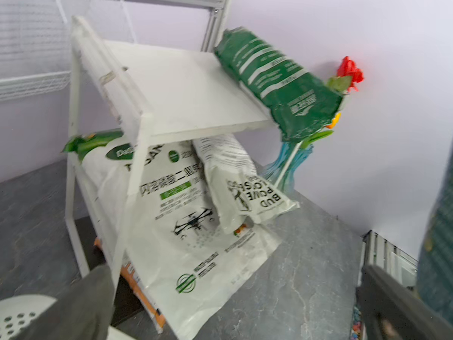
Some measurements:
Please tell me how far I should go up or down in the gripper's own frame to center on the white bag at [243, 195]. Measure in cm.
down 17.6

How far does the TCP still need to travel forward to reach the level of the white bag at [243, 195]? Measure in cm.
25.9

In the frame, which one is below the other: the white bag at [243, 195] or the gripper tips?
the gripper tips

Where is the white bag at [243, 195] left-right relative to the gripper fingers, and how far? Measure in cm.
right 1.7

